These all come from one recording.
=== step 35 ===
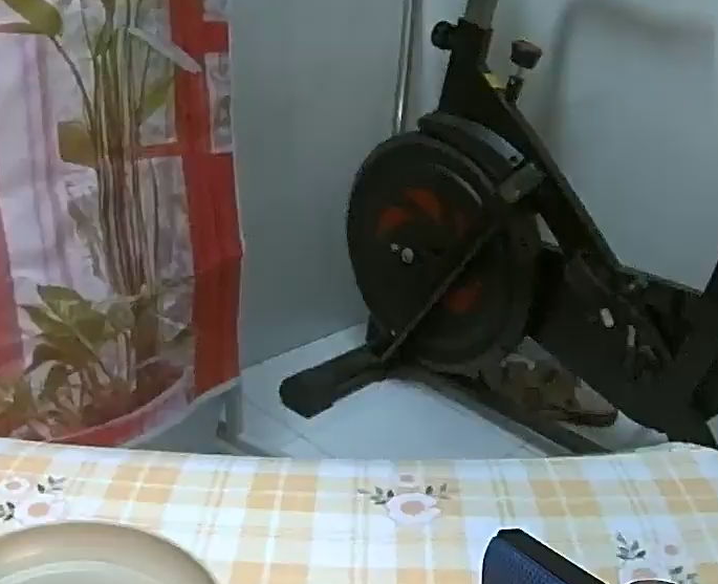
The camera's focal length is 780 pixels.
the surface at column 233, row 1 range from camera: 5 feet
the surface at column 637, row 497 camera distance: 2 feet
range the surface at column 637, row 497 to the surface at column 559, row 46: 4 feet
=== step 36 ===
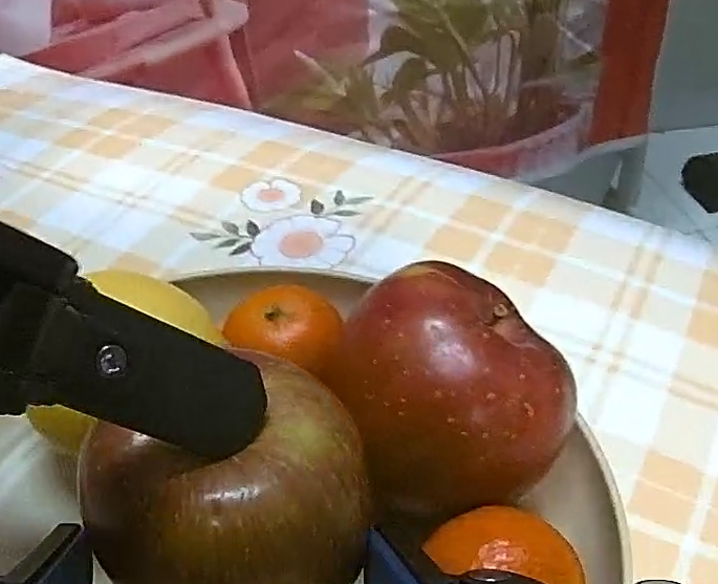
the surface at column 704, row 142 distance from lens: 4 feet
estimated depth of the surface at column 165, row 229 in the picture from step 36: 1 foot
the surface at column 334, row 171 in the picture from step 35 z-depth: 6 feet
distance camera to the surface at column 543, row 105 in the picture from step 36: 3 feet
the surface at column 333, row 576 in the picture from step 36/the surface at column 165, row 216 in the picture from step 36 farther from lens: the surface at column 165, row 216 in the picture from step 36
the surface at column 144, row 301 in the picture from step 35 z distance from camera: 3 feet
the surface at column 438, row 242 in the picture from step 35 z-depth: 5 feet
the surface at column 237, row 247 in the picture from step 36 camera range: 1 foot
